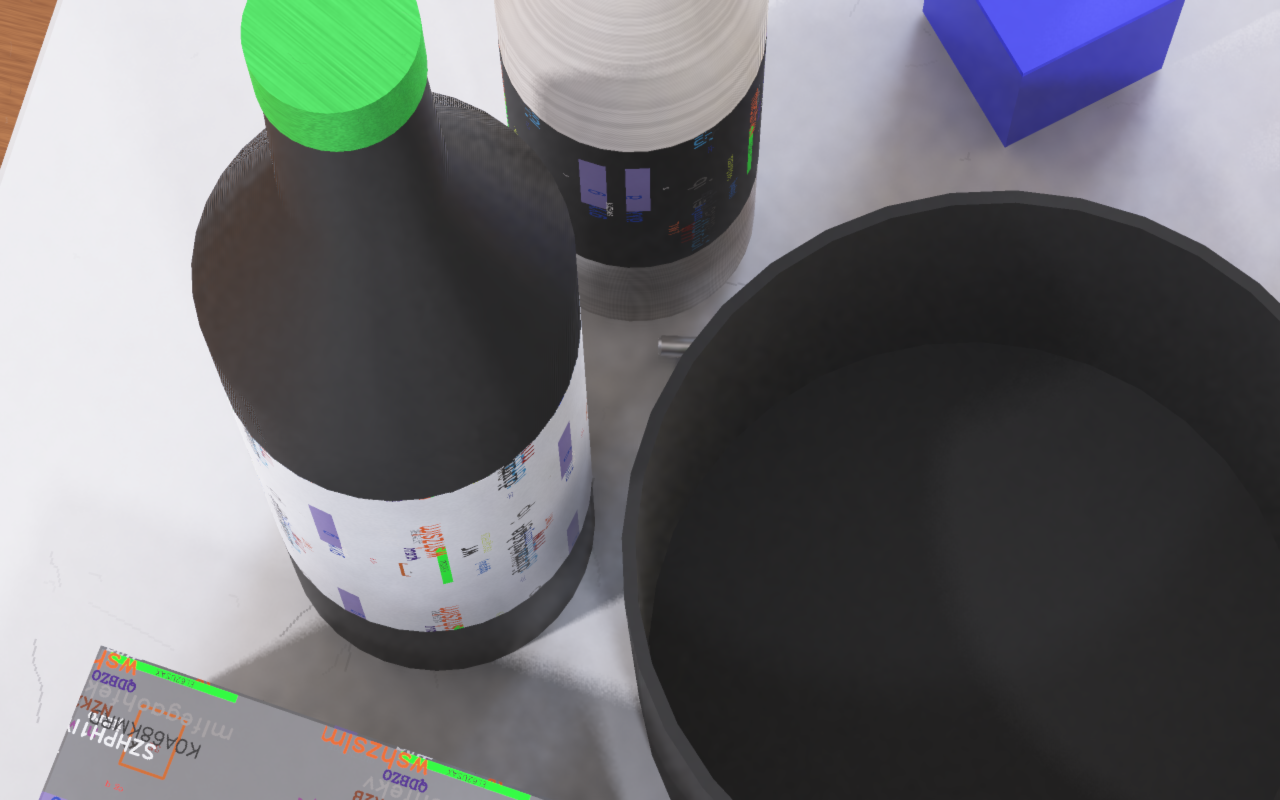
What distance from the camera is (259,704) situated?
782mm

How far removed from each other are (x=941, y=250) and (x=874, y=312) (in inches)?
1.39

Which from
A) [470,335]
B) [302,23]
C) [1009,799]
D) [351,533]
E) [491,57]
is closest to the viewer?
[302,23]

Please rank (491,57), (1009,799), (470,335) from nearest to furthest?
(470,335) < (1009,799) < (491,57)

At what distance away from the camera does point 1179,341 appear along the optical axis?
83.3 cm

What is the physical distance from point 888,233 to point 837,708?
0.123 meters

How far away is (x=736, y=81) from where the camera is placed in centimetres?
76.4

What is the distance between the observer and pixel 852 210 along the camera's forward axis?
89.3 cm

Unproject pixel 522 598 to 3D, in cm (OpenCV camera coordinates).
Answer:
(-2.7, 4.6, 81.8)

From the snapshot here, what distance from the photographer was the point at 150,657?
2.817ft

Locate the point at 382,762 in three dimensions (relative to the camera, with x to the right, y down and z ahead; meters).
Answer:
(-0.057, 0.080, 0.778)

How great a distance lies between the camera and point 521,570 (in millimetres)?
796

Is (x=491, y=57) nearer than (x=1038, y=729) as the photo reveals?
No

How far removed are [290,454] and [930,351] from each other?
0.745 feet

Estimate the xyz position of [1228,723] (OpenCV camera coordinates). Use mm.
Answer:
(142, 78, 848)

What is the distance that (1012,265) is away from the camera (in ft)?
2.713

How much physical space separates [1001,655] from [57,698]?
0.230 metres

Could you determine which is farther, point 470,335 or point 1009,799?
point 1009,799

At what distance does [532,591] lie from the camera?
0.818 metres

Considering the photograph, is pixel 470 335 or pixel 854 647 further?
pixel 854 647

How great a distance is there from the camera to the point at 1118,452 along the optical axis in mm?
869

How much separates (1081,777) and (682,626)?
10.3 centimetres

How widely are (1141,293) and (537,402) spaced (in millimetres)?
185
